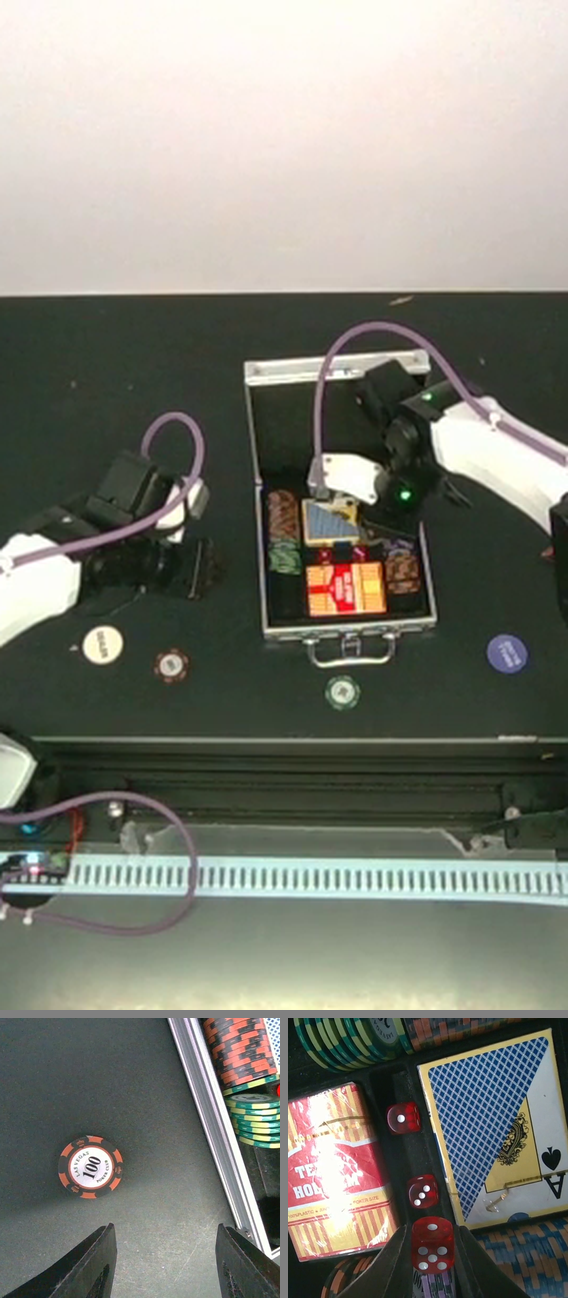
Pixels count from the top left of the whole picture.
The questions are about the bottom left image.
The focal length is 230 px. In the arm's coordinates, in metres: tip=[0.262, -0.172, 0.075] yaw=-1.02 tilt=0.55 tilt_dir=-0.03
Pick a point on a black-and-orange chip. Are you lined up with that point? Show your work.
Black-and-orange chip: pixel (90, 1167)
Where the gripper would land: (135, 1207)
Gap right in the picture ≈ -0.030 m
Gap up in the picture ≈ 0.029 m
Picture right, in the arm's axes = (cos(yaw), sin(yaw)) = (cos(-1.02), sin(-1.02)) = (0.523, -0.852)
Picture up, in the arm's axes = (-sin(yaw), cos(yaw)) = (0.852, 0.523)
Move = gap right × picture right + gap up × picture up = -0.030 × (0.523, -0.852) + 0.029 × (0.852, 0.523) = (0.009, 0.041) m
New position = tip + move = (0.262, -0.172) + (0.009, 0.041) = (0.271, -0.131) m
Length of the move = √(0.009² + 0.041²) = 0.042 m
Lined up (within 0.02 m)? 0.042 ≥ 0.02, so no
